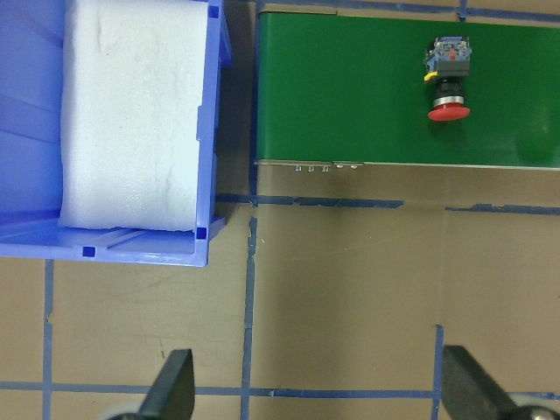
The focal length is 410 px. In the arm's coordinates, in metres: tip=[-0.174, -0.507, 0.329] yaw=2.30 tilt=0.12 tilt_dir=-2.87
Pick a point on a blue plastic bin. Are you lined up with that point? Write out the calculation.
Blue plastic bin: at (31, 24)
Going straight down, the gripper lands at: (280, 258)
Gap right in the picture ~ -0.240 m
Gap up in the picture ~ 0.242 m
Picture right, in the arm's axes = (cos(yaw), sin(yaw)) = (cos(2.30), sin(2.30)) = (-0.666, 0.746)
Picture up, in the arm's axes = (-sin(yaw), cos(yaw)) = (-0.746, -0.666)
Move = gap right * picture right + gap up * picture up = -0.240 * (-0.666, 0.746) + 0.242 * (-0.746, -0.666) = (-0.021, -0.340) m
Goal = tip + move = (-0.174, -0.507) + (-0.021, -0.340) = (-0.195, -0.847) m
Distance to move = sqrt((-0.021)**2 + (-0.340)**2) = 0.341 m
Lined up (within 0.02 m)? 0.341 >= 0.02, so no
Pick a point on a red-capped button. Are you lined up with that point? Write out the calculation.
Red-capped button: at (451, 111)
Going straight down, the gripper lands at: (280, 258)
Gap right in the picture ~ 0.168 m
Gap up in the picture ~ 0.153 m
Picture right, in the arm's axes = (cos(yaw), sin(yaw)) = (cos(2.30), sin(2.30)) = (-0.666, 0.746)
Picture up, in the arm's axes = (-sin(yaw), cos(yaw)) = (-0.746, -0.666)
Move = gap right * picture right + gap up * picture up = 0.168 * (-0.666, 0.746) + 0.153 * (-0.746, -0.666) = (-0.226, 0.023) m
Goal = tip + move = (-0.174, -0.507) + (-0.226, 0.023) = (-0.400, -0.484) m
Distance to move = sqrt((-0.226)**2 + 0.023**2) = 0.227 m
Lined up (within 0.02 m)? 0.227 >= 0.02, so no
